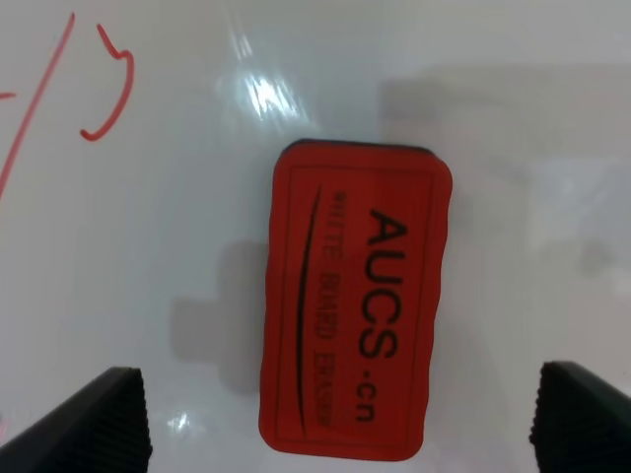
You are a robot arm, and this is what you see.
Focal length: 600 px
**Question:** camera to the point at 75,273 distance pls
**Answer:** roughly 211 millimetres

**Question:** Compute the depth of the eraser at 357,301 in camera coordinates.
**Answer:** roughly 188 millimetres

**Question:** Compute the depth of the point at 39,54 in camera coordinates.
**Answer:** roughly 198 millimetres

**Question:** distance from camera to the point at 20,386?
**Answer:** roughly 218 millimetres

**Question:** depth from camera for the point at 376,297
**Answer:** roughly 188 millimetres

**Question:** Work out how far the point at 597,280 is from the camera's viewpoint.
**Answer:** roughly 207 millimetres

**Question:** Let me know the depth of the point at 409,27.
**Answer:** roughly 193 millimetres

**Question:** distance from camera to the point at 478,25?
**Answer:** roughly 192 millimetres

